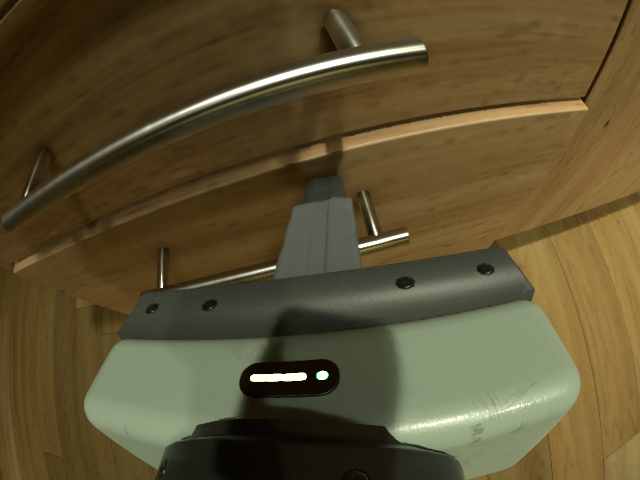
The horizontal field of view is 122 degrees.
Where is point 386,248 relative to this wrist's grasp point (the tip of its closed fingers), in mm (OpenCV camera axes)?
(37, 33, 0)

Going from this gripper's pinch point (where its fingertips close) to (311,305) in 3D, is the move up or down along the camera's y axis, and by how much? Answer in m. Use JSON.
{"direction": "down", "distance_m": 0.043}

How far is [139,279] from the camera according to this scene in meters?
0.261

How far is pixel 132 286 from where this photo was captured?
10.78 inches

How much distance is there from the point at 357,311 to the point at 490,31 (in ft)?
0.468

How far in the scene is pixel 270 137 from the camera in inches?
5.97

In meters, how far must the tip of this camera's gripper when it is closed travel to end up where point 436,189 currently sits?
0.092

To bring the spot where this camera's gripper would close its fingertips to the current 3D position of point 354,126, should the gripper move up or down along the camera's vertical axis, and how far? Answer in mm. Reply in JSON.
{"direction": "up", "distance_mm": 35}

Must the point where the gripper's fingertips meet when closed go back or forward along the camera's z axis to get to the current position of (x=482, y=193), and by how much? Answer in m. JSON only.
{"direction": "forward", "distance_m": 0.052}

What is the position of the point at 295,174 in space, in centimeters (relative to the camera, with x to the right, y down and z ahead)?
(-1.4, -3.8, 17.1)

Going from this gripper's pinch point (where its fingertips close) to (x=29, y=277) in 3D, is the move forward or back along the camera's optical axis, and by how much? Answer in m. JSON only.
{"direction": "forward", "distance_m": 0.022}

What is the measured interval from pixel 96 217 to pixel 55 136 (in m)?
0.081

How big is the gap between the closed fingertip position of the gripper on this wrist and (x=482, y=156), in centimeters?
11.4

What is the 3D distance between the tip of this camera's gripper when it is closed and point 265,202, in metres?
0.041

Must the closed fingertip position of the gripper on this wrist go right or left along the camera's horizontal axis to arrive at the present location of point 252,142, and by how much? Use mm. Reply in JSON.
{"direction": "left", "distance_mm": 41}

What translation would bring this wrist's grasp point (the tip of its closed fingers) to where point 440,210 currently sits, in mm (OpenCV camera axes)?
(102, 1, 68)

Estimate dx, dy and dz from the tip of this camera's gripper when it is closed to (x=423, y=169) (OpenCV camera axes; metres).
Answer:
(0.065, -0.020, 0.006)

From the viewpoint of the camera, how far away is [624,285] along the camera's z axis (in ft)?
1.429

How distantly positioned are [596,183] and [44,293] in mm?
1461

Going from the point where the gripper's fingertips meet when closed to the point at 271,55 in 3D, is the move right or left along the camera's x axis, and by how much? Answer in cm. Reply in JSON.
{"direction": "left", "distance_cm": 2.5}
